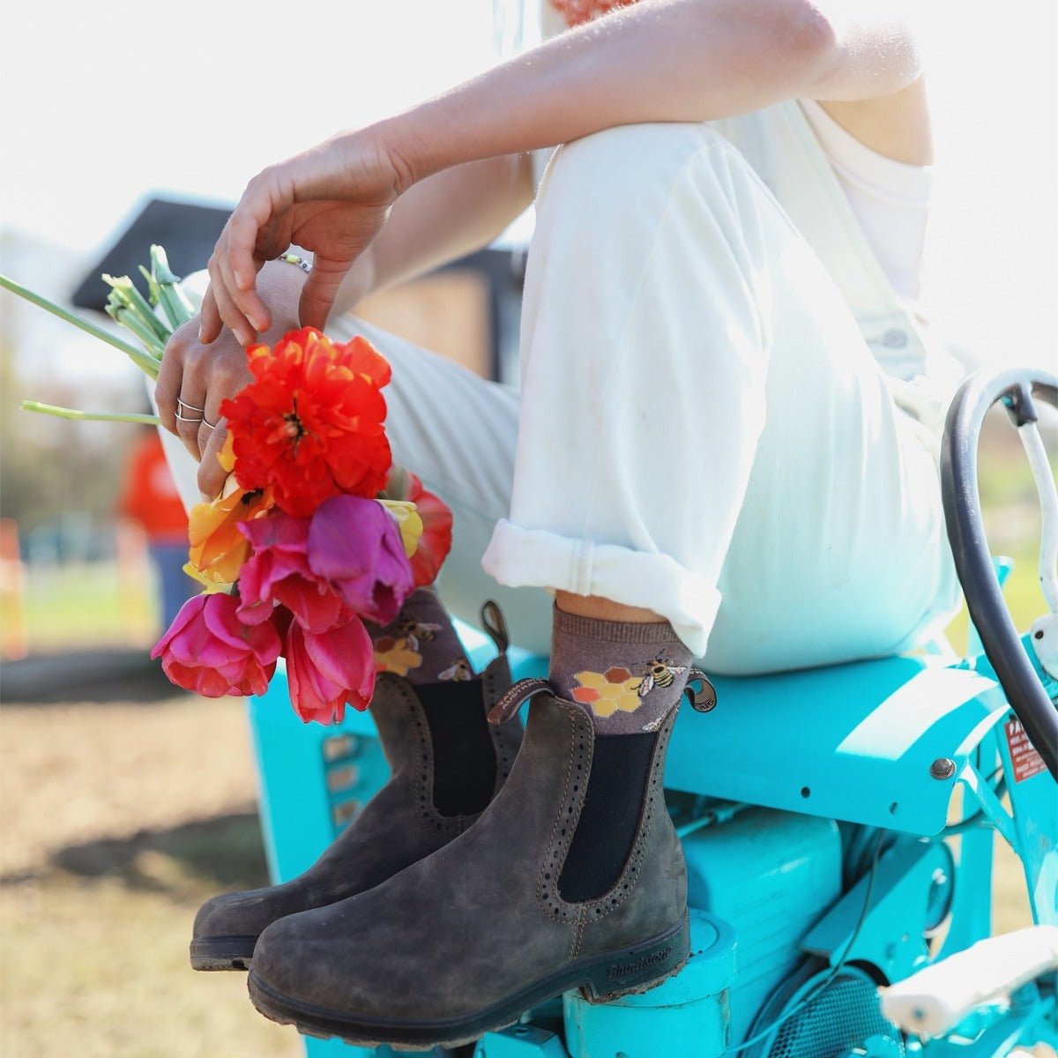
(1) Not the pixel distance, the real one: how far is point 552,403 from the grey suede chelsea boot at 490,912? Use a full sentence.
Solution: The 3D distance between point 552,403 and the grey suede chelsea boot at 490,912 comes to 12.5 inches.
(2) From the camera, how far is the white rolled-cuff pant? Use a full sentence.
Solution: The range from the camera to the white rolled-cuff pant is 43.0 inches.
(3) Along the viewing direction, how far away is the rolled pant cuff at 607,576? Use a full sentence.
Solution: The image puts the rolled pant cuff at 607,576 at a depth of 42.4 inches.
